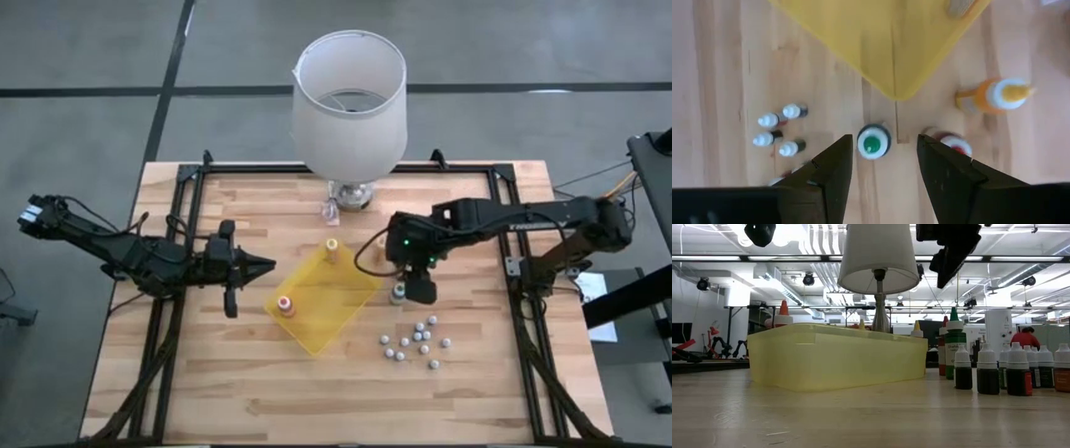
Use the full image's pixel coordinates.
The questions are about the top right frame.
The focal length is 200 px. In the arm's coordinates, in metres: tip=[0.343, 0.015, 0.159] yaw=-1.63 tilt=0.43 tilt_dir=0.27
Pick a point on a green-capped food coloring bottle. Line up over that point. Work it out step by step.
Green-capped food coloring bottle: pixel (872, 142)
Going straight down, the gripper lands at: (896, 129)
Gap right in the image ≈ -0.019 m
Gap up in the image ≈ -0.007 m
Image right, in the arm's axes = (cos(yaw), sin(yaw)) = (cos(-1.63), sin(-1.63)) = (-0.059, -0.998)
Image up, in the arm's axes = (-sin(yaw), cos(yaw)) = (0.998, -0.059)
Move = gap right × image right + gap up × image up = -0.019 × (-0.059, -0.998) + (-0.007) × (0.998, -0.059) = (-0.006, 0.019) m
New position = tip + move = (0.343, 0.015) + (-0.006, 0.019) = (0.337, 0.034) m
Length of the move = √((-0.006)² + 0.019²) = 0.01992 m
Lined up already (within 0.02 m)? 0.01992 < 0.02, so yes
